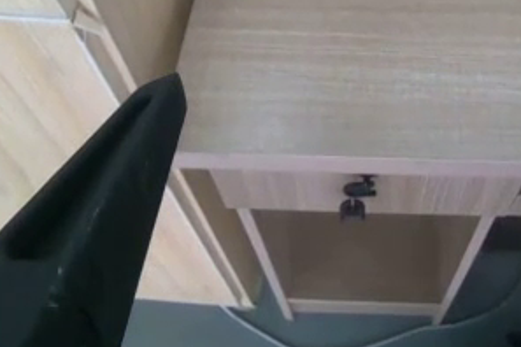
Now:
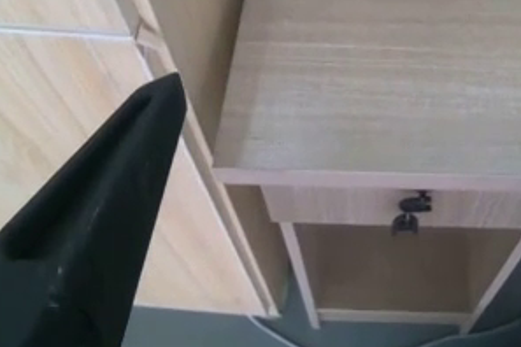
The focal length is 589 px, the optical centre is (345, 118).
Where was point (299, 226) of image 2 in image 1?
[257, 213]
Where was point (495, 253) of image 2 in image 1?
[459, 242]
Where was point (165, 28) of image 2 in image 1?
[106, 13]
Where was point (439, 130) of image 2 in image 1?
[382, 115]
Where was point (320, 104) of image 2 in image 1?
[266, 89]
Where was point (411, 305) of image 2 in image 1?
[381, 296]
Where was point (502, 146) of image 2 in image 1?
[443, 130]
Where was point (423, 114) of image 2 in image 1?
[367, 100]
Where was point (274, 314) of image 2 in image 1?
[247, 305]
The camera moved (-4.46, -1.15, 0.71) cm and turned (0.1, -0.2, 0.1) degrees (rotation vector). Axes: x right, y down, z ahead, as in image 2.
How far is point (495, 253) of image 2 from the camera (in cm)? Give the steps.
Match in image 1: (459, 242)
Lens distortion: small
With the camera's turn undone = (459, 242) rotated by (-0.1, 0.2, -0.1) degrees = (461, 243)
Shift in x = 461 - 495 = -34 px
Pixels from centre = 461 - 345 = 116 px
Depth = (focal length · move right - pixels from centre · move ahead) / shift = (589 · (-4.46) - 116 · 0.71) / (-34) = (-2626.94 - 82.36) / (-34) = -2709.3 / (-34) = 79.7 cm
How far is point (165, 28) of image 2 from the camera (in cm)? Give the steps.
Match in image 1: (106, 13)
Lens distortion: small
With the camera's turn undone = (106, 13) rotated by (-0.1, 0.2, -0.1) degrees = (108, 15)
Shift in x = 108 - 165 = -57 px
Pixels from centre = 108 - 345 = -237 px
Depth = (focal length · move right - pixels from centre · move ahead) / shift = (589 · (-4.46) - (-237) · 0.71) / (-57) = (-2626.94 - (-168.27)) / (-57) = -2458.67 / (-57) = 43.1 cm
